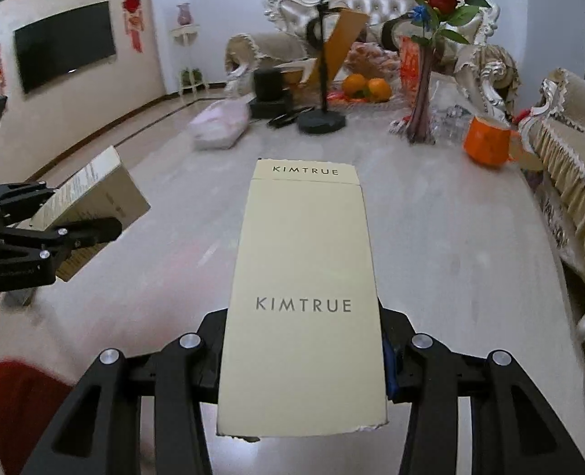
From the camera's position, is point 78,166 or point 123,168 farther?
point 78,166

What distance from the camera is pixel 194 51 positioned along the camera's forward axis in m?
2.866

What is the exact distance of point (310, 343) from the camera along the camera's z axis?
0.075 meters

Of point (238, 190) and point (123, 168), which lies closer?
point (123, 168)

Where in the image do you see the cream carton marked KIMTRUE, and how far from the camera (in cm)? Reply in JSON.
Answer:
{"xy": [304, 283], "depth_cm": 8.6}

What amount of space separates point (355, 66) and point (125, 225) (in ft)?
2.727

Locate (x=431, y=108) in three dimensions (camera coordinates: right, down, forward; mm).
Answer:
(315, -289, 526)

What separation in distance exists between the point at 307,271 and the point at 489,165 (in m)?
0.510

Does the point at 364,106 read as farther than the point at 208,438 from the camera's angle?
Yes

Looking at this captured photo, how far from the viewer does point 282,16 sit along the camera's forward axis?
1.635m

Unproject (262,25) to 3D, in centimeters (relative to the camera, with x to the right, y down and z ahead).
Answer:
(-37.2, -237.9, 247.8)

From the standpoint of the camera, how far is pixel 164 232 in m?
0.340

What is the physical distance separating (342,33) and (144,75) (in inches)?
129.32

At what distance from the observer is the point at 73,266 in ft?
0.542

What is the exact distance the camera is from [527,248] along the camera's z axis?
0.260 meters

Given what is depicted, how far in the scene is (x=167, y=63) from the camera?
2.867 meters

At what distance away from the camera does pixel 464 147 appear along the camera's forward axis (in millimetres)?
432

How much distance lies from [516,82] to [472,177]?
115.0cm
